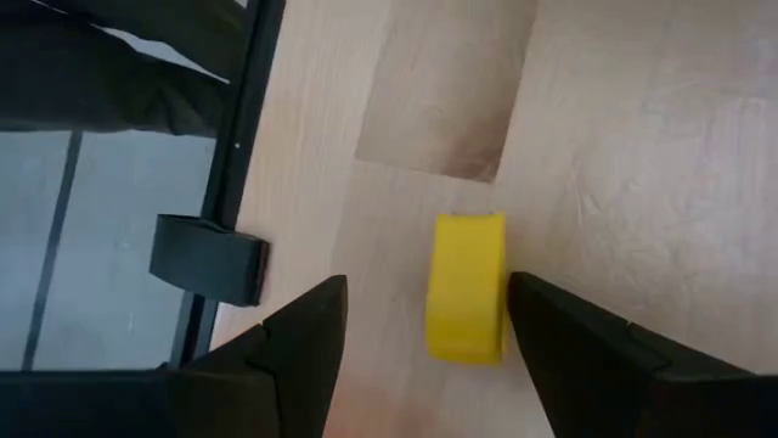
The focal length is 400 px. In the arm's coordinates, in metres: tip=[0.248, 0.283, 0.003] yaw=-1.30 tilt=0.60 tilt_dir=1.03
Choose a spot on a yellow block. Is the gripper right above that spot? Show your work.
Yellow block: at (466, 288)
Spot straight below the gripper: (429, 289)
Gap right in the image: about 0.013 m
Gap up in the image: about 0.002 m
Image right, in the arm's axes = (cos(yaw), sin(yaw)) = (cos(-1.30), sin(-1.30)) = (0.267, -0.964)
Image up, in the arm's axes = (-sin(yaw), cos(yaw)) = (0.964, 0.267)
Move = gap right * image right + gap up * image up = 0.013 * (0.267, -0.964) + 0.002 * (0.964, 0.267) = (0.005, -0.012) m
Target = tip + move = (0.248, 0.283) + (0.005, -0.012) = (0.253, 0.271) m
Distance to move = sqrt(0.005^2 + (-0.012)^2) = 0.013 m
Lined up (within 0.02 m)? 0.013 < 0.02, so yes
